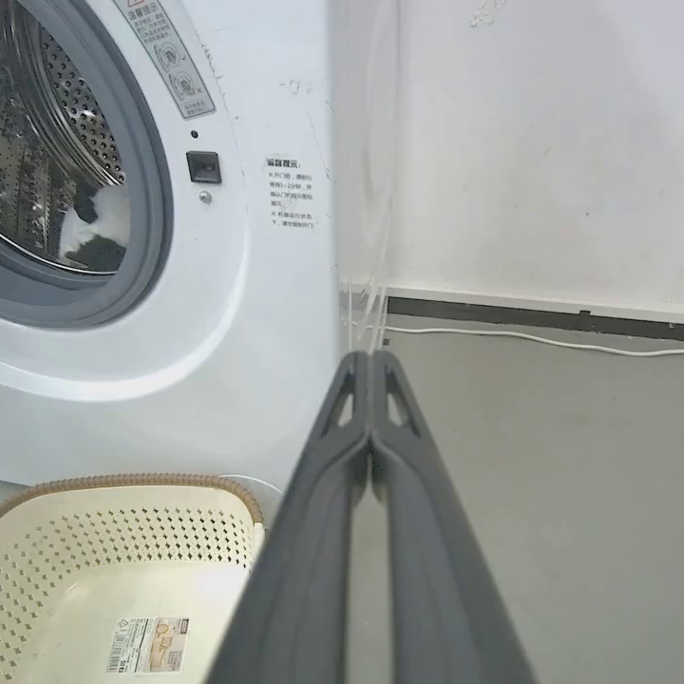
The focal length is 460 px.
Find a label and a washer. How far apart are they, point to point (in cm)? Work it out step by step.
Label: pixel (152, 637), depth ~ 51.1 cm
Washer: pixel (63, 169), depth ~ 57.2 cm
Gap in the image plane ~ 56.5 cm
Depth gap = 57.2 - 51.1 = 6.1 cm
Distance = sqrt(gap in the image plane**2 + depth gap**2) = sqrt(56.5**2 + 6.1**2) = 56.8 cm
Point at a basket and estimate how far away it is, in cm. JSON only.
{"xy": [97, 592], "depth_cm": 55.0}
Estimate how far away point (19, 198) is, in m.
0.551
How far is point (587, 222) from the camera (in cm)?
81.9
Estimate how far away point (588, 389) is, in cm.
83.1
